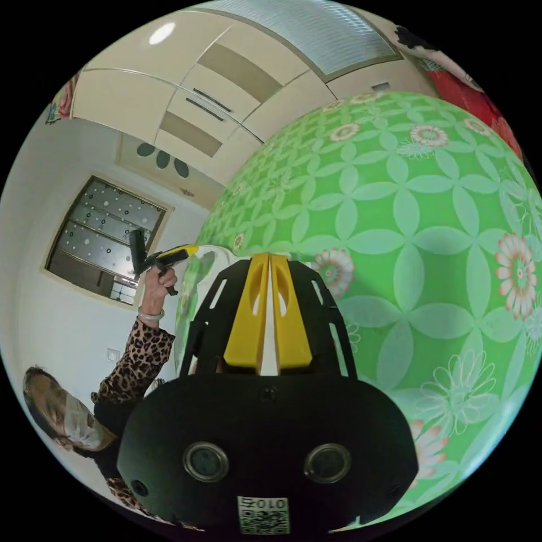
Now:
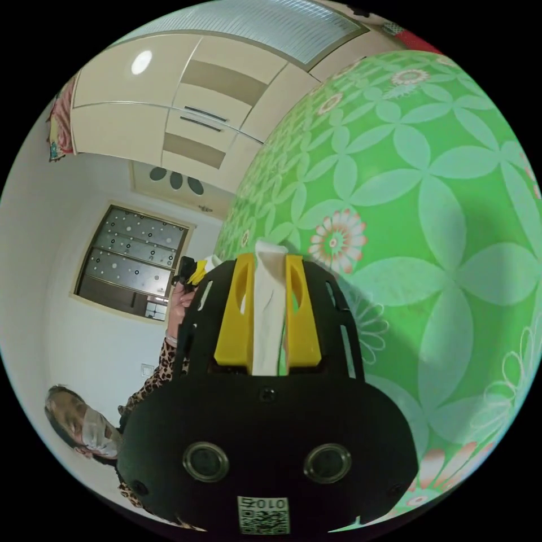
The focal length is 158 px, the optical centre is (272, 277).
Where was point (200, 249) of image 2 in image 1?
[177, 235]
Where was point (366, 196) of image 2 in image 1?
[360, 244]
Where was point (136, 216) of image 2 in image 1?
[116, 191]
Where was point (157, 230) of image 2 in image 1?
[134, 208]
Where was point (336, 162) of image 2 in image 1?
[340, 202]
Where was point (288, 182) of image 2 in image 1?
[291, 201]
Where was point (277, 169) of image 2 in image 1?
[279, 181]
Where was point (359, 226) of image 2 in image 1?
[350, 266]
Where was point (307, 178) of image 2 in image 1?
[312, 206]
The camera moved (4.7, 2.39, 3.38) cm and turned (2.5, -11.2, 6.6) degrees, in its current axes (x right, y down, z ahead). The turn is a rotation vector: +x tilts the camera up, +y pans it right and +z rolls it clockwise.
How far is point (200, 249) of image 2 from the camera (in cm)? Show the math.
In image 1: (177, 235)
Lens distortion: too large to triangulate
Depth by eye ~ 214.2 cm
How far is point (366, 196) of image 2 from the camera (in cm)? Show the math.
In image 1: (360, 244)
Lens distortion: too large to triangulate
Depth by eye ~ 11.1 cm
